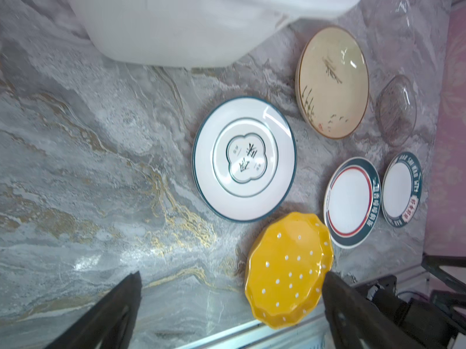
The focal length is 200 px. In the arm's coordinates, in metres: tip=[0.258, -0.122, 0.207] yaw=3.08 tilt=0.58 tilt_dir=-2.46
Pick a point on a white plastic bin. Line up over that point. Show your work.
White plastic bin: pixel (170, 33)
Spot straight below the gripper: (170, 198)
Error right in the picture ≈ -0.010 m
Error up in the picture ≈ 0.149 m
Picture right, in the arm's axes = (cos(yaw), sin(yaw)) = (cos(3.08), sin(3.08)) = (-0.998, 0.062)
Picture up, in the arm's axes = (-sin(yaw), cos(yaw)) = (-0.062, -0.998)
Move = error right × picture right + error up × picture up = -0.010 × (-0.998, 0.062) + 0.149 × (-0.062, -0.998) = (0.001, -0.149) m
Goal = tip + move = (0.258, -0.122) + (0.001, -0.149) = (0.259, -0.271) m
Length of the move = √(0.001² + (-0.149)²) = 0.149 m
Lined up already (within 0.02 m)? 0.149 ≥ 0.02, so no
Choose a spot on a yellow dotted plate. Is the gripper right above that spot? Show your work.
Yellow dotted plate: pixel (291, 253)
Spot straight below the gripper: (170, 198)
Error right in the picture ≈ 0.213 m
Error up in the picture ≈ -0.120 m
Picture right, in the arm's axes = (cos(yaw), sin(yaw)) = (cos(3.08), sin(3.08)) = (-0.998, 0.062)
Picture up, in the arm's axes = (-sin(yaw), cos(yaw)) = (-0.062, -0.998)
Move = error right × picture right + error up × picture up = 0.213 × (-0.998, 0.062) + (-0.120) × (-0.062, -0.998) = (-0.205, 0.133) m
Goal = tip + move = (0.258, -0.122) + (-0.205, 0.133) = (0.053, 0.011) m
Length of the move = √((-0.205)² + 0.133²) = 0.244 m
Lined up (within 0.02 m)? 0.244 ≥ 0.02, so no
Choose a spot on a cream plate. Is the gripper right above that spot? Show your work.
Cream plate: pixel (331, 85)
Spot straight below the gripper: (170, 198)
Error right in the picture ≈ 0.303 m
Error up in the picture ≈ 0.177 m
Picture right, in the arm's axes = (cos(yaw), sin(yaw)) = (cos(3.08), sin(3.08)) = (-0.998, 0.062)
Picture up, in the arm's axes = (-sin(yaw), cos(yaw)) = (-0.062, -0.998)
Move = error right × picture right + error up × picture up = 0.303 × (-0.998, 0.062) + 0.177 × (-0.062, -0.998) = (-0.313, -0.158) m
Goal = tip + move = (0.258, -0.122) + (-0.313, -0.158) = (-0.055, -0.280) m
Length of the move = √((-0.313)² + (-0.158)²) = 0.351 m
Lined up (within 0.02 m)? 0.351 ≥ 0.02, so no
